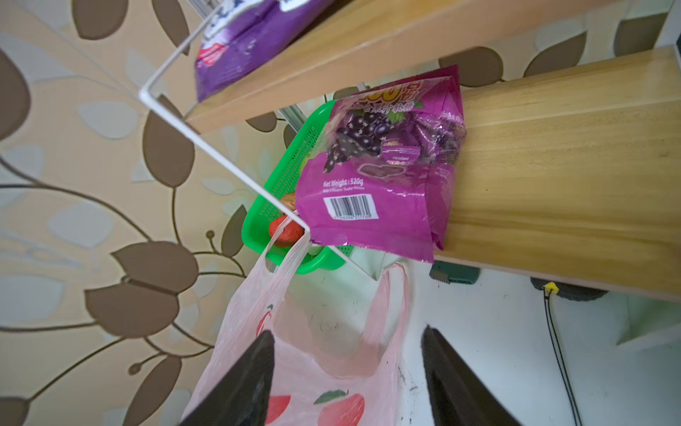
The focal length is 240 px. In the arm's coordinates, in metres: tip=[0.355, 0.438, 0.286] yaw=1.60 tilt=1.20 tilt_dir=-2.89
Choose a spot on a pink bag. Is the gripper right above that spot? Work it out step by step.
Pink bag: pixel (313, 368)
Spot straight below the gripper: (425, 373)
Gap right in the picture: about -0.143 m
Gap up in the picture: about 0.017 m
Picture right, in the arm's axes = (cos(yaw), sin(yaw)) = (cos(1.60), sin(1.60)) = (-0.029, 1.000)
Picture up, in the arm's axes = (-sin(yaw), cos(yaw)) = (-1.000, -0.029)
Move = gap right * picture right + gap up * picture up = -0.143 * (-0.029, 1.000) + 0.017 * (-1.000, -0.029) = (-0.013, -0.143) m
Goal = tip + move = (0.355, 0.438) + (-0.013, -0.143) = (0.342, 0.295) m
Length of the move = sqrt((-0.013)^2 + (-0.143)^2) = 0.144 m
Lined up (within 0.02 m)? 0.144 >= 0.02, so no
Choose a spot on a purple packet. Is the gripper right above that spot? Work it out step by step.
Purple packet: pixel (380, 192)
Spot straight below the gripper: (425, 373)
Gap right in the picture: about 0.007 m, after correcting for the viewing angle (in raw pixels, the point is left of the landing spot)
Gap up in the picture: about 0.103 m
Picture right, in the arm's axes = (cos(yaw), sin(yaw)) = (cos(1.60), sin(1.60)) = (-0.029, 1.000)
Picture up, in the arm's axes = (-sin(yaw), cos(yaw)) = (-1.000, -0.029)
Move = gap right * picture right + gap up * picture up = 0.007 * (-0.029, 1.000) + 0.103 * (-1.000, -0.029) = (-0.103, 0.004) m
Goal = tip + move = (0.355, 0.438) + (-0.103, 0.004) = (0.252, 0.442) m
Length of the move = sqrt((-0.103)^2 + 0.004^2) = 0.103 m
Lined up (within 0.02 m)? 0.103 >= 0.02, so no
